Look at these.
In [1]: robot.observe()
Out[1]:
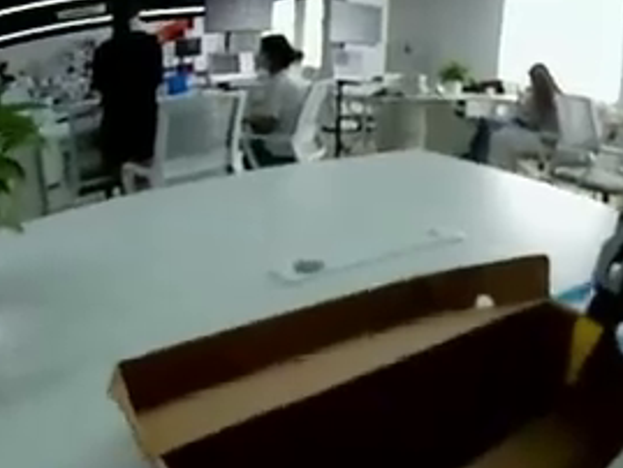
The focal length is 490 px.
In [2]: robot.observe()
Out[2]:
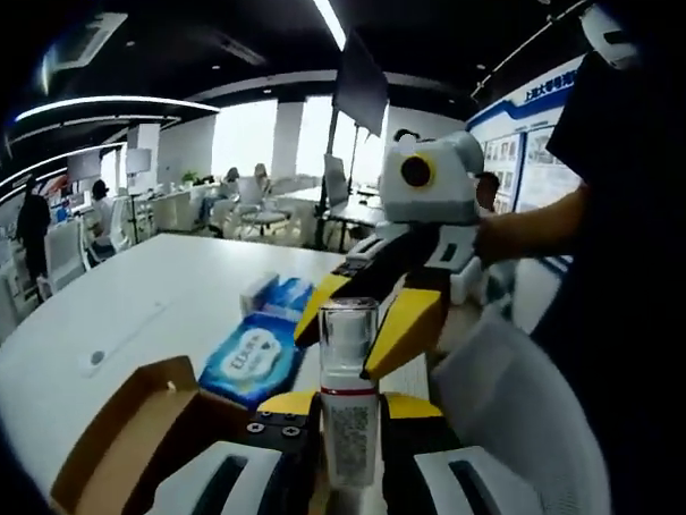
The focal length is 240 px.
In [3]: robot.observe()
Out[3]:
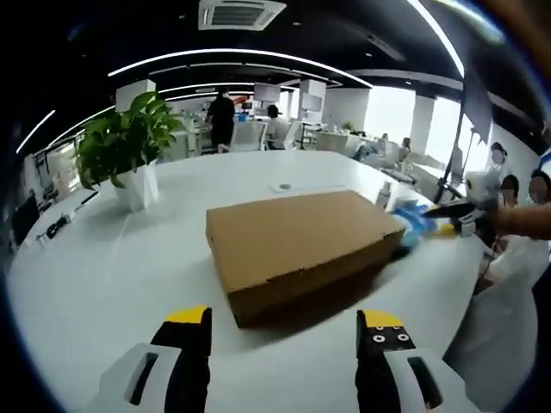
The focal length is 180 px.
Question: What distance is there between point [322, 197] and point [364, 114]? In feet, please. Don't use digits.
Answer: Eighteen feet.

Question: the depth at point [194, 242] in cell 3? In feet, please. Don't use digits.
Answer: One foot.

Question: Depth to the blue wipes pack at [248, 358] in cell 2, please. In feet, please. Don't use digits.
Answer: One foot.

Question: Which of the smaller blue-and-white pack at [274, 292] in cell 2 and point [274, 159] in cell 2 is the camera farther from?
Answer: Point [274, 159] in cell 2.

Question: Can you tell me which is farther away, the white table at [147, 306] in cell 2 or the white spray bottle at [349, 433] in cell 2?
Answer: The white table.

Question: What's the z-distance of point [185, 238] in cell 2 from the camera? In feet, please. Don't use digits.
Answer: Three feet.

